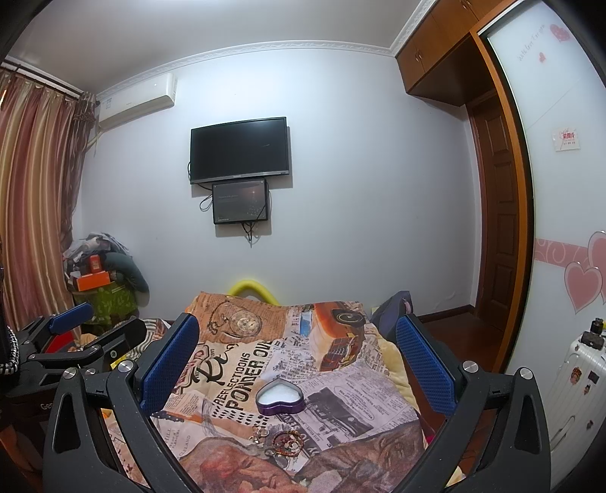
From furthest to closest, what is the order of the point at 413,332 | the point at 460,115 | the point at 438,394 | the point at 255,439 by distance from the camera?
the point at 460,115 > the point at 255,439 > the point at 413,332 > the point at 438,394

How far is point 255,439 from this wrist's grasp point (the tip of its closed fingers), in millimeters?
369

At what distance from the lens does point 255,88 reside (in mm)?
1511

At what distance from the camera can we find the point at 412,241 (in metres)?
1.711

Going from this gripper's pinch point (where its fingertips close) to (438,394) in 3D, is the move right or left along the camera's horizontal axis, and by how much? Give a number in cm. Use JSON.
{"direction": "right", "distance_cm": 5.6}

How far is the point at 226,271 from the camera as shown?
168.9 cm

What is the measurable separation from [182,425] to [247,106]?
1891 millimetres

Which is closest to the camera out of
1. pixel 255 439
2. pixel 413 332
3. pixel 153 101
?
pixel 413 332

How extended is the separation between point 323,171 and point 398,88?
3.586 ft

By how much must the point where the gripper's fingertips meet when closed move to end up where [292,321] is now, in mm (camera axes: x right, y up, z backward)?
(-15, -272, -858)

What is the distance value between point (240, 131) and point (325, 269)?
118.5cm

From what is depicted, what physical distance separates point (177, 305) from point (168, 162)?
115.1 centimetres

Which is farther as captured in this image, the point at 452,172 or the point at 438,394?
the point at 452,172

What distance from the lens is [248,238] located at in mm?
1664

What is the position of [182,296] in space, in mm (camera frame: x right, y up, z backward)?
(-905, -368, -1700)

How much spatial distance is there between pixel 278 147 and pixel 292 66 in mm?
797

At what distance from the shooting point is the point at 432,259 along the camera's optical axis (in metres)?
1.739

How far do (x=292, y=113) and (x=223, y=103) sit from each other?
0.558 m

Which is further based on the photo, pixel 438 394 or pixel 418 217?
pixel 418 217

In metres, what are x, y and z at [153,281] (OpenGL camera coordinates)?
(-1.177, -0.258, -1.673)

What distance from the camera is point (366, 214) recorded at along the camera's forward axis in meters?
1.668

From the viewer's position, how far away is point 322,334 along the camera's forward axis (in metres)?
0.838

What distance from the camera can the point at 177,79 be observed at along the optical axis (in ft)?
4.765

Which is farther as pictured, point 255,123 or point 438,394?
point 255,123

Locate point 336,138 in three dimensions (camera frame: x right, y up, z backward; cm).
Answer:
(30.2, 83.8, -158.8)

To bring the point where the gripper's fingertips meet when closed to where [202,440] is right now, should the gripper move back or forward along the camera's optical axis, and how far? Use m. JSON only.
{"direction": "forward", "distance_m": 0.146}

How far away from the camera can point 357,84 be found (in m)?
1.527
